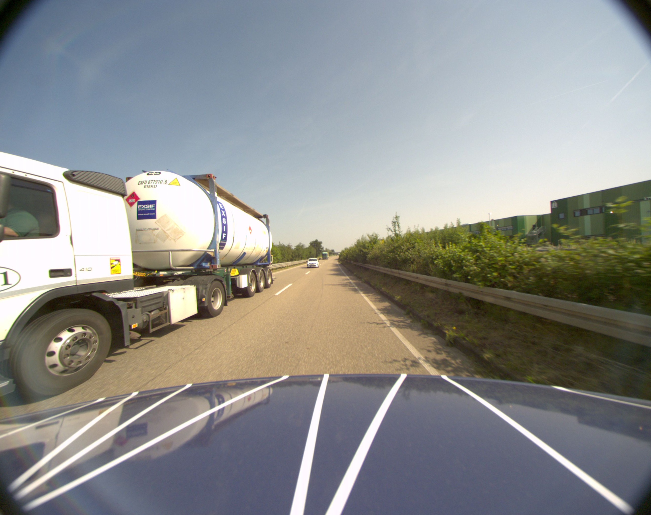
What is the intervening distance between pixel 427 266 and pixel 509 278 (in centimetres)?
349

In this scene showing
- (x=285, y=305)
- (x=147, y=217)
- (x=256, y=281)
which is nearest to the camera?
(x=147, y=217)

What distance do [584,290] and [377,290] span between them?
276 inches

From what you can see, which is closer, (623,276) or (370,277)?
(623,276)

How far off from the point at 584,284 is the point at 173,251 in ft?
25.4

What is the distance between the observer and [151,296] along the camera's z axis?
16.4 feet

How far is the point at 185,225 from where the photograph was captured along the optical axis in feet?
19.0

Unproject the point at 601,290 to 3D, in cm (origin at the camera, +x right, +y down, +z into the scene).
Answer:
(312, 34, 259)

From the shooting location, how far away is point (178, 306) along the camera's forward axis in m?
4.90

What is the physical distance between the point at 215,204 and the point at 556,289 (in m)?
7.46

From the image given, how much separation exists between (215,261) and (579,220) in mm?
82354

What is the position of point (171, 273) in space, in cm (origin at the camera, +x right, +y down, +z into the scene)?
(-412, 36, 606)

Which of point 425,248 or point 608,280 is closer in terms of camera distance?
point 608,280

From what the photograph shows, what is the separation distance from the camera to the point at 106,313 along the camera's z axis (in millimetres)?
3624

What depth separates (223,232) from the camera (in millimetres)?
6893

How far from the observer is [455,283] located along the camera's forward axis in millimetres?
5432

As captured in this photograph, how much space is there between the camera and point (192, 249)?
5.93m

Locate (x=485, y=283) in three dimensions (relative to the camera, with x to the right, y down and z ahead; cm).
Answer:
(308, 45, 443)

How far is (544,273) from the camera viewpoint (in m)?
3.55

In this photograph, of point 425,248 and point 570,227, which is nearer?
point 425,248

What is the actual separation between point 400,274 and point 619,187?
73.7 meters

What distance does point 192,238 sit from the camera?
587 cm

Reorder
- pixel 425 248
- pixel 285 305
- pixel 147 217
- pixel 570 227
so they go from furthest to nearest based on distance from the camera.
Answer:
pixel 570 227, pixel 425 248, pixel 285 305, pixel 147 217
